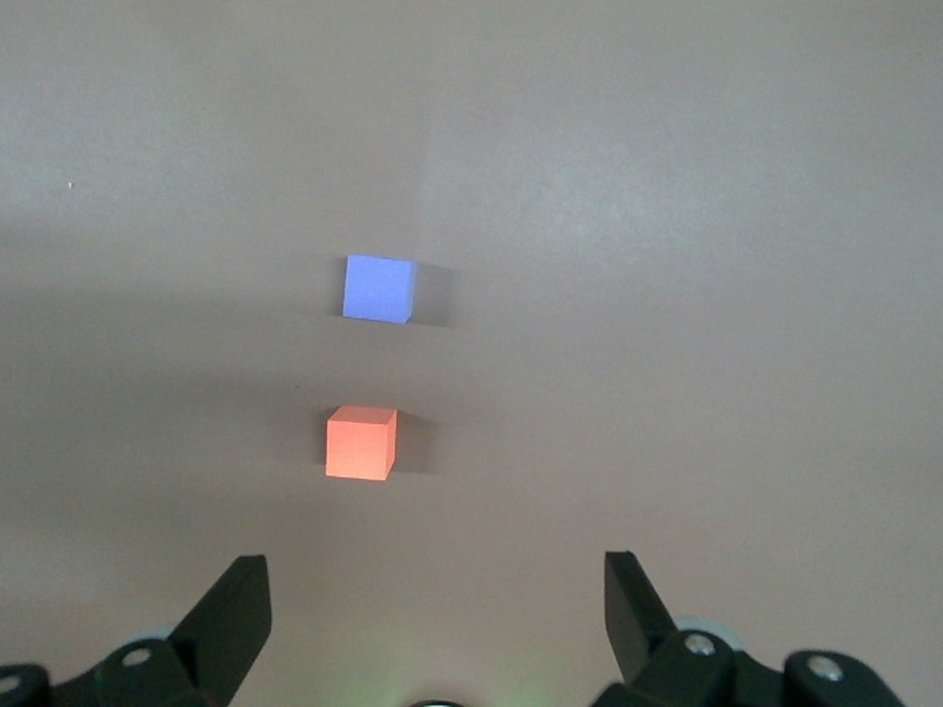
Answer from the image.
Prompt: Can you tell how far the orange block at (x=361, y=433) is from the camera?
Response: 574 mm.

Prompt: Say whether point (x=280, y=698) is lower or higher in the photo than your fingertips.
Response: Lower.

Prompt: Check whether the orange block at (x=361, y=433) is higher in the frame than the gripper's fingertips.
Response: Yes.

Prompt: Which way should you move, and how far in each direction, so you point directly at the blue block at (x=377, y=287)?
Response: 78 mm to the left / 80 mm up.

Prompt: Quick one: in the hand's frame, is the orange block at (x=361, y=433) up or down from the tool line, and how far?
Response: 66 mm down.

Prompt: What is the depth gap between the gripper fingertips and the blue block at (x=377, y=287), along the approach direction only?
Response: 390 mm.

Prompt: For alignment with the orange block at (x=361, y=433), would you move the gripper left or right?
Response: Left.

